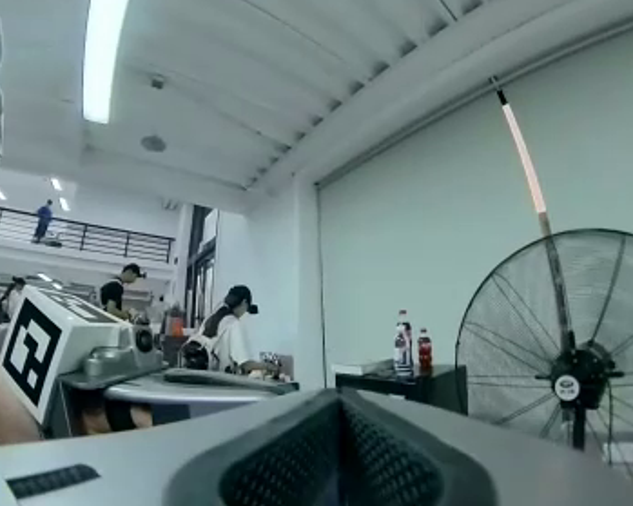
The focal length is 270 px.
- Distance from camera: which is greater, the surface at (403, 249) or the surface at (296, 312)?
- the surface at (296, 312)
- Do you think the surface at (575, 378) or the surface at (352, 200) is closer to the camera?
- the surface at (575, 378)
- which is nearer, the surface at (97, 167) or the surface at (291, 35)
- the surface at (291, 35)
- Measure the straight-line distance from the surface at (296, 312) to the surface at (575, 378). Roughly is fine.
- 1.9 meters
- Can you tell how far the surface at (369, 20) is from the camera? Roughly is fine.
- 1.3 meters
